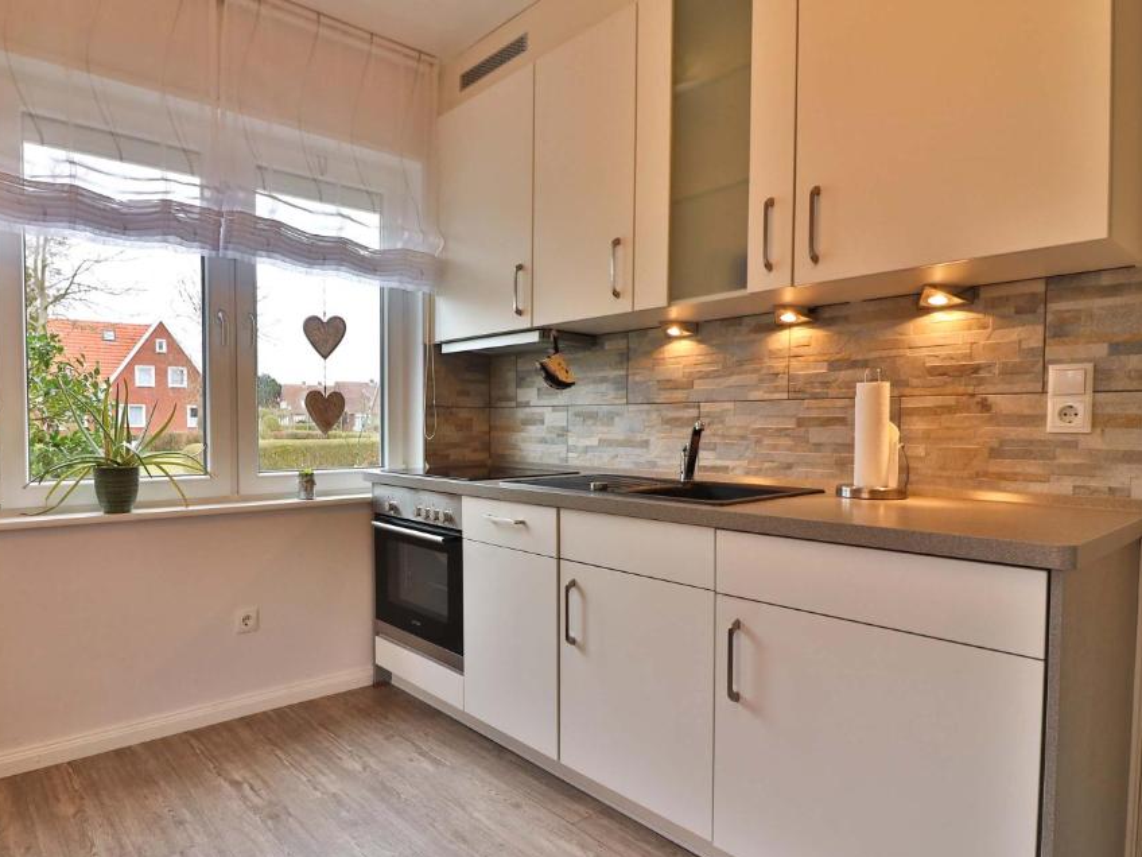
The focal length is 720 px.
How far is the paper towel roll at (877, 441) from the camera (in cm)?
176.7
